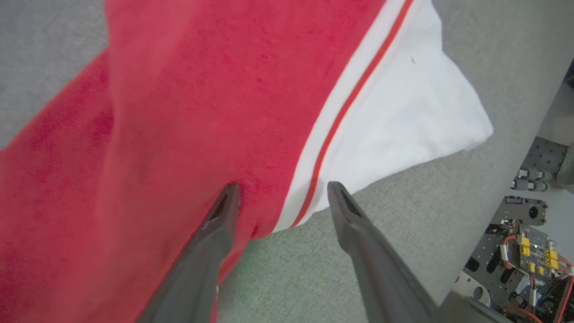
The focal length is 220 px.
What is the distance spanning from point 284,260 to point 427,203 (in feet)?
0.397

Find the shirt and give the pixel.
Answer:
(201, 90)

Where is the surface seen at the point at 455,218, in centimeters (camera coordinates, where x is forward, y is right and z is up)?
(17.9, 14.2, -5.2)

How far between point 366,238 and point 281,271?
0.098 m

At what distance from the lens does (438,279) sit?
177 mm

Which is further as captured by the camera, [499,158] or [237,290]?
[499,158]

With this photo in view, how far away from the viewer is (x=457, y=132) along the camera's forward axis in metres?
0.158

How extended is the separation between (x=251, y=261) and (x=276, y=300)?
0.034 meters

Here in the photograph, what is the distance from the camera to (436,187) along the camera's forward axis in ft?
0.572

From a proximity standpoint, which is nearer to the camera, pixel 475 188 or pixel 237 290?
pixel 237 290

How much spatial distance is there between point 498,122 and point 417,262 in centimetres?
14.4

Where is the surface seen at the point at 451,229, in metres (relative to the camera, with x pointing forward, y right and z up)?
(0.179, 0.138, -0.062)

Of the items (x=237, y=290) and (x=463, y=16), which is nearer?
(x=237, y=290)

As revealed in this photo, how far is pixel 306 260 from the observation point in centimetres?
15.4

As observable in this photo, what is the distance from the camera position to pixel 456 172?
179mm

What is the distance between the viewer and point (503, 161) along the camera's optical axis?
190 millimetres

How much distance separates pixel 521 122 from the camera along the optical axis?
7.65 inches

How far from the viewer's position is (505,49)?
19.0cm
